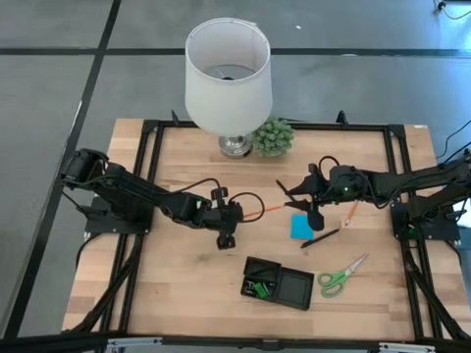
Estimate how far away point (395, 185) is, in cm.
75.7
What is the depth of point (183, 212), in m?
0.765
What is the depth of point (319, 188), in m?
0.792
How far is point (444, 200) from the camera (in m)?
0.823
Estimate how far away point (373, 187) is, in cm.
78.4
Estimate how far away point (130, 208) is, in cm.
89.5
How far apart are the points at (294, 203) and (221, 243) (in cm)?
24.5
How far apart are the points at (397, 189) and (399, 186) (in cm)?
1.0
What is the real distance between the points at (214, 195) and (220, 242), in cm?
14.0
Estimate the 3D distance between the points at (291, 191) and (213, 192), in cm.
23.8
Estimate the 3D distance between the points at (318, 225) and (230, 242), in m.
0.261
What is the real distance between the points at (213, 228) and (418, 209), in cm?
57.9
